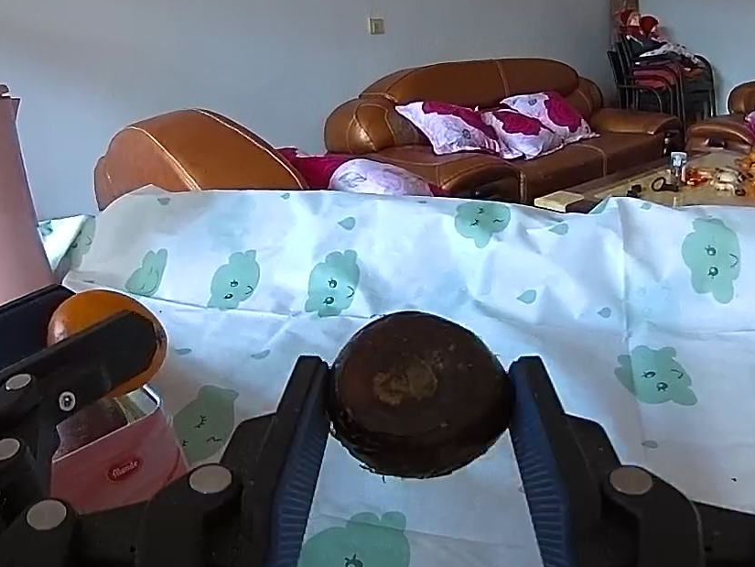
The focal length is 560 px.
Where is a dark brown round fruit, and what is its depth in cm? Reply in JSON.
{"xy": [419, 394], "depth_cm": 10.3}
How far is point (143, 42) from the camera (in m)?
2.24
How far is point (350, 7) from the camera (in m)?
2.88
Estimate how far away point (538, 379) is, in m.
0.10
